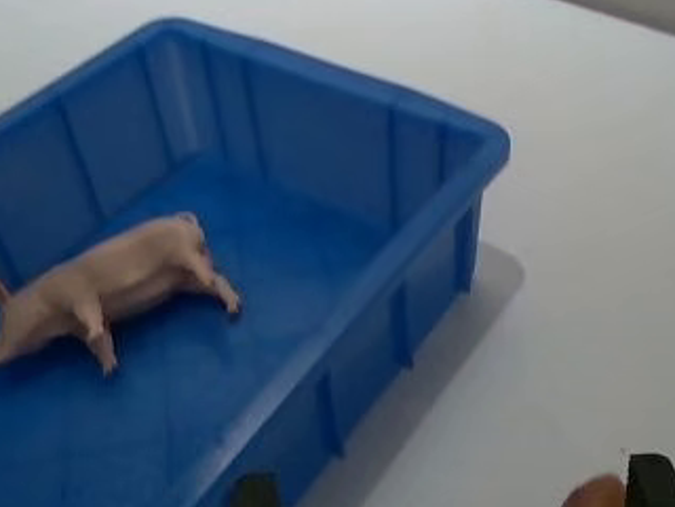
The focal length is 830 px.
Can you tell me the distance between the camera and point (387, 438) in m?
0.301

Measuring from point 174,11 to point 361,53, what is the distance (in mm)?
130

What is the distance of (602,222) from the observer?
1.237ft

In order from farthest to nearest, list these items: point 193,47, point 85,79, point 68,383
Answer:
point 193,47
point 85,79
point 68,383

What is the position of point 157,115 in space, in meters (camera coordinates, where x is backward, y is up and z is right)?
(-0.396, 0.064, -0.082)

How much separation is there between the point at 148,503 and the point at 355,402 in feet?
0.257

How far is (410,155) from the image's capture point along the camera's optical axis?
339 mm

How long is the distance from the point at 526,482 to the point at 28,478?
0.572 ft

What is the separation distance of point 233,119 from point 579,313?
0.181 m

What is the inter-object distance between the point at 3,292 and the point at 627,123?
30.8 centimetres

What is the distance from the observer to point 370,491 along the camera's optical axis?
28.5cm

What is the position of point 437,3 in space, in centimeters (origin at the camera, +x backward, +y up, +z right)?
(-52.9, 15.9, 6.4)

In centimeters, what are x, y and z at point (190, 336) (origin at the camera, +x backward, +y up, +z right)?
(-34.2, -3.4, -5.8)

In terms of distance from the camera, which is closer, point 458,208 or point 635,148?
point 458,208

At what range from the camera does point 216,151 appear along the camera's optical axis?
0.417m

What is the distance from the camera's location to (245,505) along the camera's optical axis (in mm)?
164

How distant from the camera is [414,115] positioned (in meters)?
0.325

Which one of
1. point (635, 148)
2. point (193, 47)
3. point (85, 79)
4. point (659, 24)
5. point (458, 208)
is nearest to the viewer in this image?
point (458, 208)

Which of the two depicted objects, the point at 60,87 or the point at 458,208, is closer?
the point at 458,208

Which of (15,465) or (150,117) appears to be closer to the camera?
(15,465)

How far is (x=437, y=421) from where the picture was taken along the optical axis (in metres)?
0.304

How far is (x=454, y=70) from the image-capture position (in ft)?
1.558

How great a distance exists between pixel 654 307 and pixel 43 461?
24.5 cm
